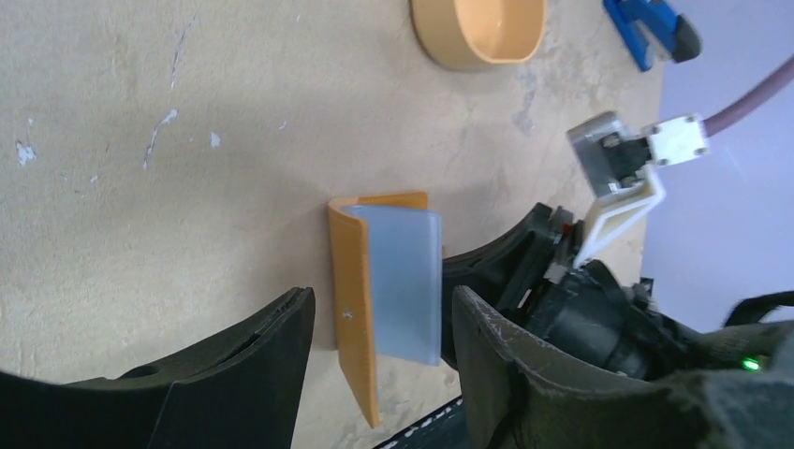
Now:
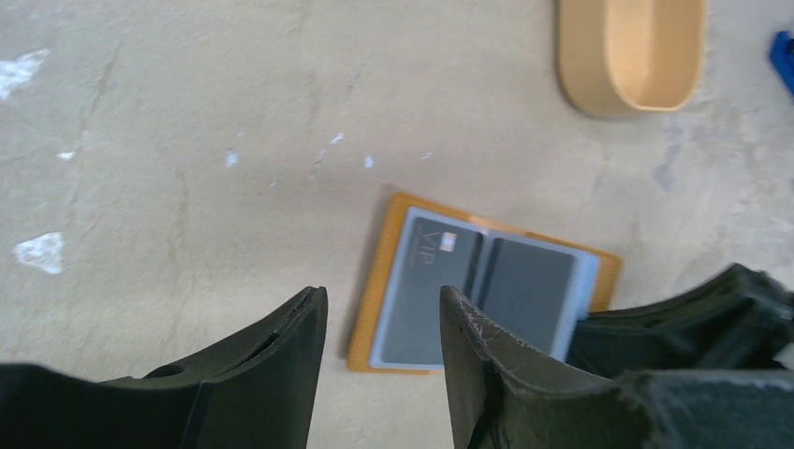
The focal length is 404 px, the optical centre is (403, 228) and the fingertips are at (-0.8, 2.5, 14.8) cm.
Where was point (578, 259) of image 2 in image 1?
[430, 220]
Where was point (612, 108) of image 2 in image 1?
[470, 60]
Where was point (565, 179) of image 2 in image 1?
[431, 134]
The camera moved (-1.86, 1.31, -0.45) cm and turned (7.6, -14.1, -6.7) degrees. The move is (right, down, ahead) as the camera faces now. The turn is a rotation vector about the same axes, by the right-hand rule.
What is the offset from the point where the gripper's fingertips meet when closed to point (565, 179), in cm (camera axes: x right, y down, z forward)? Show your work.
Match in image 1: (431, 134)
Lens distortion: small
Corrected for the turn = (431, 134) rotated by (-7.6, 14.1, 6.7) degrees = (541, 196)
Disparity in x = 541 - 565 = -24 px
Pixels from centre = 541 - 403 = 138 px
Depth = (focal length * move right - pixels from centre * move ahead) / disparity = (404 * (-1.86) - 138 * (-0.45)) / (-24) = (-751.44 - (-62.1)) / (-24) = -689.34 / (-24) = 28.7 cm
Right of the camera = (x - centre x) * depth / focal length = (565 - 403) * 28.7 / 404 = 11.5 cm
Down from the camera = (y - centre y) * depth / focal length = (179 - 228) * 28.7 / 404 = -3.5 cm
Offset = (right, down, depth) - fingertips = (11.5, -3.5, 28.7) - (-0.8, 2.5, 14.8) = (12.3, -6.0, 13.9) cm
Between the fingers? no
